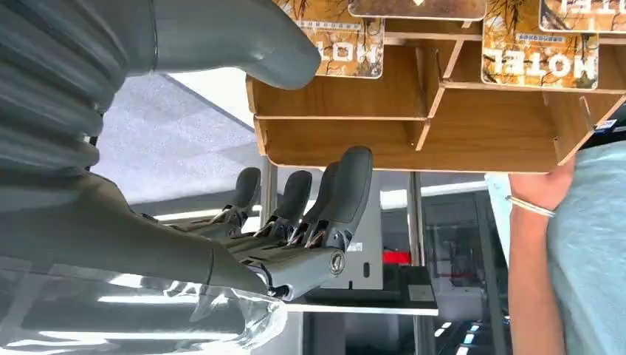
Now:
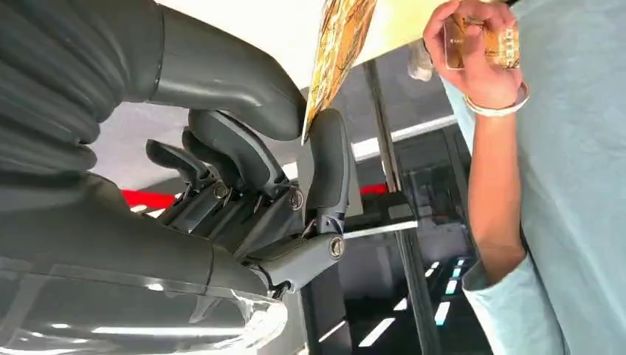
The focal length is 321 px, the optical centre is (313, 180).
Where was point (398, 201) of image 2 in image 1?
[420, 280]
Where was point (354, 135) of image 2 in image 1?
[384, 185]
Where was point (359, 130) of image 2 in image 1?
[389, 181]
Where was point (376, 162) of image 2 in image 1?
[402, 213]
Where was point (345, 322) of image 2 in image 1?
out of view
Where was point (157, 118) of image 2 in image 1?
[197, 140]
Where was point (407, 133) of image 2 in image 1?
[437, 191]
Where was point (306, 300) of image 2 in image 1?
[307, 340]
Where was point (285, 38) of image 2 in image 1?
hidden
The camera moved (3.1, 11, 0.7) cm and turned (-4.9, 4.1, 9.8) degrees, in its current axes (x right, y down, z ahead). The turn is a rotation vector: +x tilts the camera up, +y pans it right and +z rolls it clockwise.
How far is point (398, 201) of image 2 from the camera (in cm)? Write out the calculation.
Same point in image 1: (420, 280)
Lens distortion: small
With the camera's turn undone = (420, 280) rotated by (4.9, -4.1, -9.8) degrees = (406, 232)
Parallax in y = 232 - 201 = 31 px
Pixels from centre = 232 - 180 = 52 px
Depth = (focal length * move down - pixels from centre * move ahead) / parallax = (321 * 11 - 52 * 0.7) / 31 = (3531 - 36.4) / 31 = 3494.6 / 31 = 112.7 cm
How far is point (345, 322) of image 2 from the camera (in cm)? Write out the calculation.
Same point in image 1: out of view, so can't triangulate
Depth ≈ 469.5 cm
